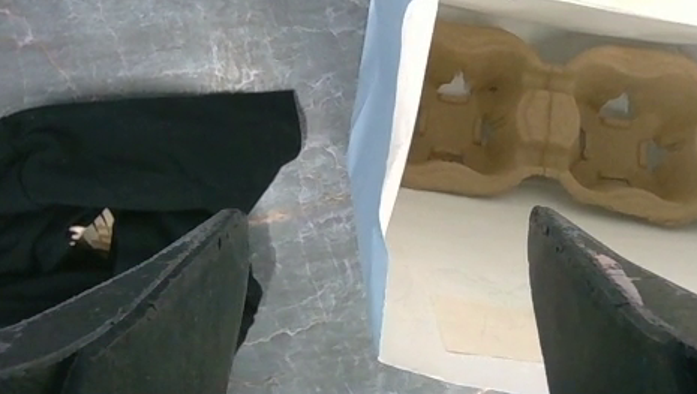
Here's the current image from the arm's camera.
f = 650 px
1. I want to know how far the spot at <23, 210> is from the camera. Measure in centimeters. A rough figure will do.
Roughly 38 cm
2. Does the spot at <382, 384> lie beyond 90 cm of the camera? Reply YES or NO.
NO
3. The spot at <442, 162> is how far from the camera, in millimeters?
Roughly 401 mm
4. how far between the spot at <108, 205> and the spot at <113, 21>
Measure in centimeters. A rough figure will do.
Roughly 12 cm
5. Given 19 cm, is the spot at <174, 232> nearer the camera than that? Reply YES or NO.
NO
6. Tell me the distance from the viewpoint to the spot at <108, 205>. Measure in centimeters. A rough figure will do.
Roughly 39 cm
